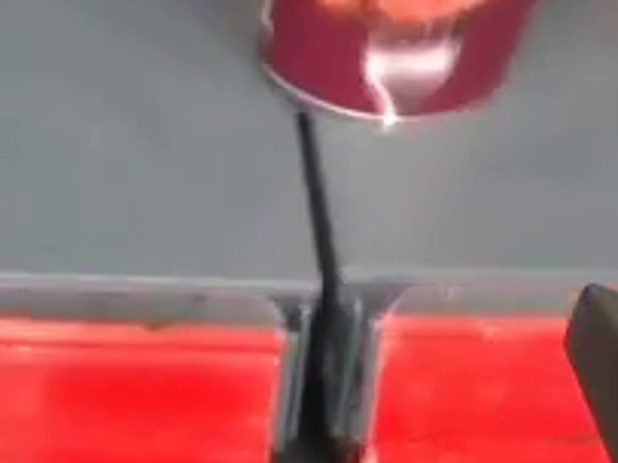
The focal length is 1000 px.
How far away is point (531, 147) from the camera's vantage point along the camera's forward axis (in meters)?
0.245

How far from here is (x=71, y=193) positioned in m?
0.216

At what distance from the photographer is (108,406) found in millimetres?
202

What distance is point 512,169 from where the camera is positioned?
0.239 meters

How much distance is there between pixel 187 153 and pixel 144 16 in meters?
0.053

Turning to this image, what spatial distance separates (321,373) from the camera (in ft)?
0.716

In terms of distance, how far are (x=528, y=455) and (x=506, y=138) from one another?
74 mm

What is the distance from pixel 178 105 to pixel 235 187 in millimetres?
30

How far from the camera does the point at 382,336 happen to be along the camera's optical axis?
0.205m

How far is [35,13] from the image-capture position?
25.9 centimetres

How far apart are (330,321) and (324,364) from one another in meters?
0.011

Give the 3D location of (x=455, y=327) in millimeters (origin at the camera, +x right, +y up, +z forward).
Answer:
(28, -20, 206)

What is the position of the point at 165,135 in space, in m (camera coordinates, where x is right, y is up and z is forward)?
(-0.034, 0.022, 0.233)

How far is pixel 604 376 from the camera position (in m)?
0.121

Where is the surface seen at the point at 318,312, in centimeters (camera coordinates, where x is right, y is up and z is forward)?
(0.1, -1.7, 21.5)

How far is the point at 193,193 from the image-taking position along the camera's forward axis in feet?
0.726

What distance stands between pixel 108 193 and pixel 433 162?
0.075 m
